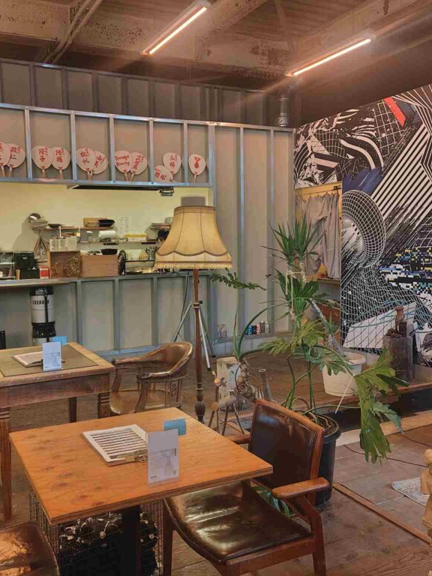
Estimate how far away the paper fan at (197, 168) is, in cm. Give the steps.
Edges: (197, 153), (197, 179)
Real size ~ 30.9 cm
Apparent size = 179 - 153 = 26 px
Focal length ~ 510 px
Depth = focal length * real size / apparent size = 510 * 30.9 / 26 = 606.1 cm
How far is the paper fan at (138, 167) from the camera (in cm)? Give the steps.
Edges: (133, 152), (132, 179)
Real size ~ 31.3 cm
Apparent size = sqrt((133 - 132)**2 + (179 - 152)**2) = 27 px
Depth = focal length * real size / apparent size = 510 * 31.3 / 27 = 591.2 cm
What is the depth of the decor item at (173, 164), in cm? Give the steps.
Edges: (173, 152), (173, 174)
Real size ~ 26.9 cm
Apparent size = 174 - 152 = 22 px
Depth = focal length * real size / apparent size = 510 * 26.9 / 22 = 623.6 cm
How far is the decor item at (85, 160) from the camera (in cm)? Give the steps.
Edges: (88, 148), (88, 178)
Real size ~ 32.8 cm
Apparent size = 178 - 148 = 30 px
Depth = focal length * real size / apparent size = 510 * 32.8 / 30 = 557.6 cm
